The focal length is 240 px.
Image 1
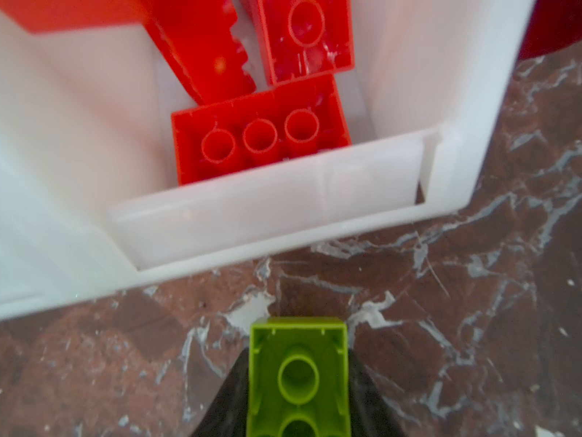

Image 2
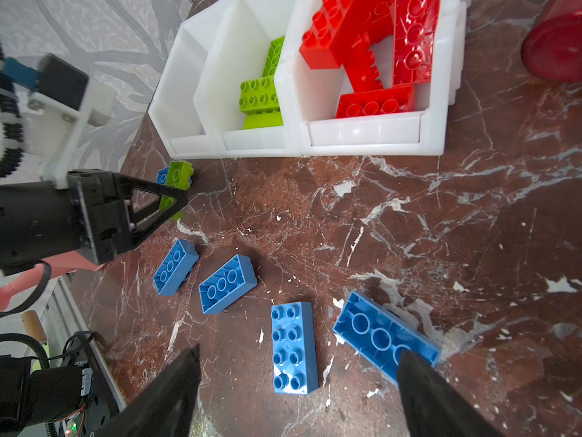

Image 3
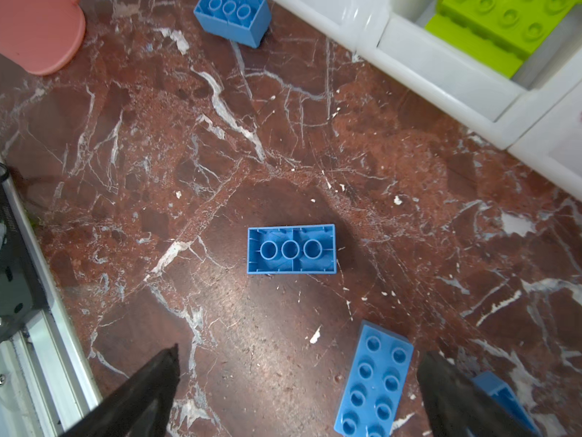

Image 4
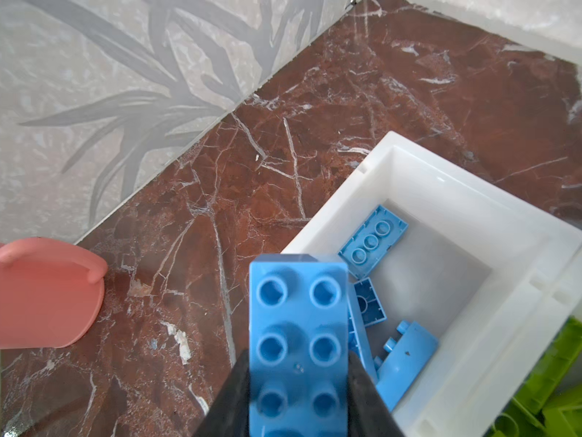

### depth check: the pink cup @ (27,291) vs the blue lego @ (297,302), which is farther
The pink cup.

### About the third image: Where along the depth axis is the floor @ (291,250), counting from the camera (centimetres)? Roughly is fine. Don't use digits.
Eighteen centimetres.

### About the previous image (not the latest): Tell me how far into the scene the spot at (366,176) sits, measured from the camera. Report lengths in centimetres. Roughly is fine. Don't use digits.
Nineteen centimetres.

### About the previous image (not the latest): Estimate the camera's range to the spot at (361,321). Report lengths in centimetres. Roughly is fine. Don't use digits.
Eighteen centimetres.

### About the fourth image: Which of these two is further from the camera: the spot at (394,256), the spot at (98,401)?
The spot at (98,401).

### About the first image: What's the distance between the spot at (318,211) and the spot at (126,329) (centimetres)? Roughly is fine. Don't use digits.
Ten centimetres.

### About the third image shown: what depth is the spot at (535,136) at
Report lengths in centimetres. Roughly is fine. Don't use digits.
Fourteen centimetres.

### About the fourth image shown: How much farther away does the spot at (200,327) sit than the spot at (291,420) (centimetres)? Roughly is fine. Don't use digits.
Eighteen centimetres.

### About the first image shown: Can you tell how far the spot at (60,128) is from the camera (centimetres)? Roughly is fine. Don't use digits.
Seven centimetres.

